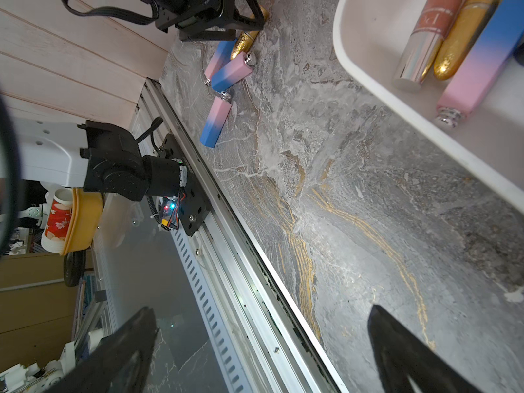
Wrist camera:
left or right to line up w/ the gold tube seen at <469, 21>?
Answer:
Right.
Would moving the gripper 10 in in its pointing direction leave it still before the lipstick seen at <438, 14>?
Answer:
No.
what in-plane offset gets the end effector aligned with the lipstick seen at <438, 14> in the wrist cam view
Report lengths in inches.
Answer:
4.7 in to the right, then 4.9 in up.
